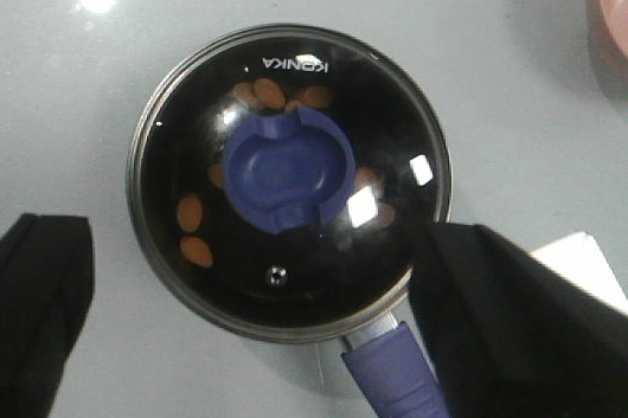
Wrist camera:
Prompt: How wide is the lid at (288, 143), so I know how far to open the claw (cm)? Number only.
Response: 15.6

